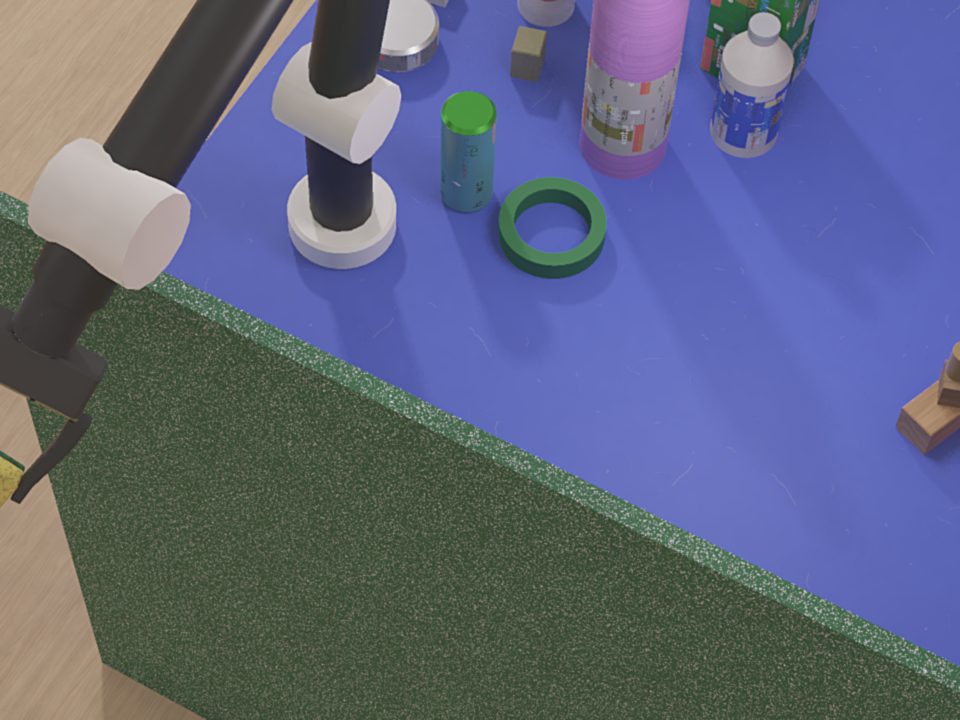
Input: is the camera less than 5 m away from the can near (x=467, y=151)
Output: Yep
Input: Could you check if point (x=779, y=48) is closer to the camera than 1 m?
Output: Nope
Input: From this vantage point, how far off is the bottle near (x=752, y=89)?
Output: 2.22 m
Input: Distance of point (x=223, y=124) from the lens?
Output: 2.32 m
